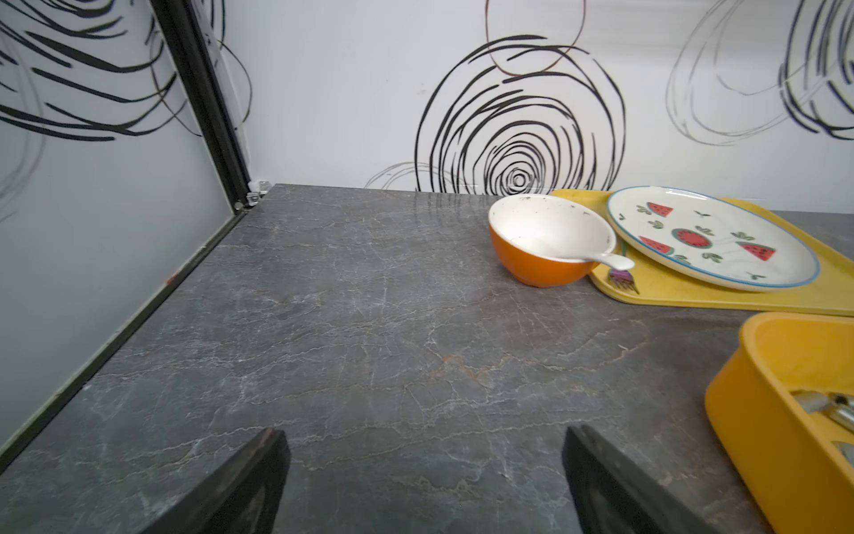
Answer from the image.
Input: Not the length, the width: how wide is the orange bowl at pixel column 541, row 227? Answer in cm. A rough figure will do. Number only.
Output: 12
Input: The fork at pixel column 621, row 279 vs the white blue-rimmed plate at pixel column 698, row 234, which is nearer the lens?
Output: fork
Input: What distance separates the tray at pixel column 665, row 288 from the camera? Answer in cm. A rough figure will do. Number only.
Output: 31
